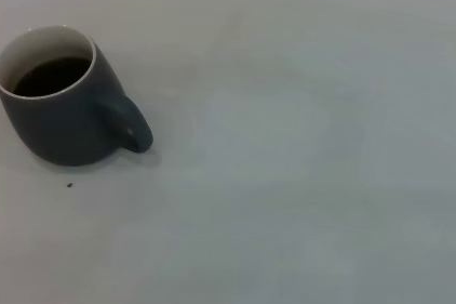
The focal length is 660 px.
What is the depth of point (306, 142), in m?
0.589
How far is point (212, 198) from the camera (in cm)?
56.1
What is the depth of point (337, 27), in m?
0.657
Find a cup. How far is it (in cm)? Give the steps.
Pixel: (69, 108)
Edge pixels: (18, 134), (113, 73)
Apparent size = √((113 − 18)² + (134 − 73)²) = 113 px
True size ≈ 9.7 cm
Distance = focal length × true size ÷ apparent size = 660 × 9.7 ÷ 113 = 56.7 cm
